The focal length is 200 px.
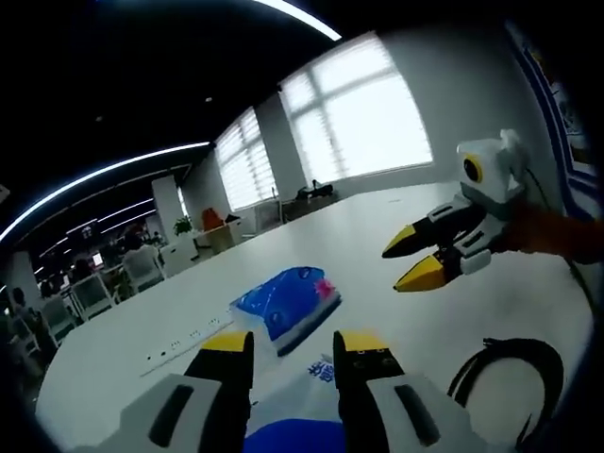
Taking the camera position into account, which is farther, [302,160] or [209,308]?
[302,160]

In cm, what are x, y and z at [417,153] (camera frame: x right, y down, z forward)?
(126.0, -91.6, 170.9)

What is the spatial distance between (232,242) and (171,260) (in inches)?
42.61

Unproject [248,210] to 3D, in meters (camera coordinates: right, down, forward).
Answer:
(-1.009, -0.575, 3.906)

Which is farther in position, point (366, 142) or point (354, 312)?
point (366, 142)

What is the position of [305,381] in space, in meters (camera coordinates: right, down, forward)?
(0.006, 0.127, 0.146)

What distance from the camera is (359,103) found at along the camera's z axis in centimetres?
190.1

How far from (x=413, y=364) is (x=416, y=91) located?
2342 mm

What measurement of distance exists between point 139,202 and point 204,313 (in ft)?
18.30

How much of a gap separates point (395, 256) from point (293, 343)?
166mm

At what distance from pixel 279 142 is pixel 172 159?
3.07m

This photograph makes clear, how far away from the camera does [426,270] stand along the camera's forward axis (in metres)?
0.16

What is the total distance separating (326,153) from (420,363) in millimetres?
2692

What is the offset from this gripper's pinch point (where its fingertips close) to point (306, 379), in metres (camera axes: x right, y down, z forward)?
(0.009, 0.075, 0.024)

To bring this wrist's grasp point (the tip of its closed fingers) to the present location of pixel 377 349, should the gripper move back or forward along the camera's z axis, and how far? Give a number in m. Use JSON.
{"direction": "back", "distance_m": 0.046}

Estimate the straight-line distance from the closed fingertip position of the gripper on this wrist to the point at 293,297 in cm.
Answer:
13.1

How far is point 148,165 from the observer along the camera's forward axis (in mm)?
3511

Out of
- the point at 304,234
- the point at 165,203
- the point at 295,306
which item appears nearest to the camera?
the point at 295,306

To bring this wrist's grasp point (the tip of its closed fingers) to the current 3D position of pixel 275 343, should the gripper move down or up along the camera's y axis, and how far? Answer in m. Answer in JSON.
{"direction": "down", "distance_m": 0.071}

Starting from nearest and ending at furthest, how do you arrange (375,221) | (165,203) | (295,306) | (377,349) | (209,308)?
(377,349) → (295,306) → (209,308) → (375,221) → (165,203)

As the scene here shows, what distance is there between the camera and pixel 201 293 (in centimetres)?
48.8

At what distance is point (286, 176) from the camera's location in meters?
3.08

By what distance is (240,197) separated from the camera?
4.18m

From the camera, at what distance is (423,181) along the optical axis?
1.74 metres

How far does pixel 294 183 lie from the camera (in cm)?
301.4

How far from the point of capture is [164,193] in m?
4.37

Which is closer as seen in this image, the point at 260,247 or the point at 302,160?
the point at 260,247
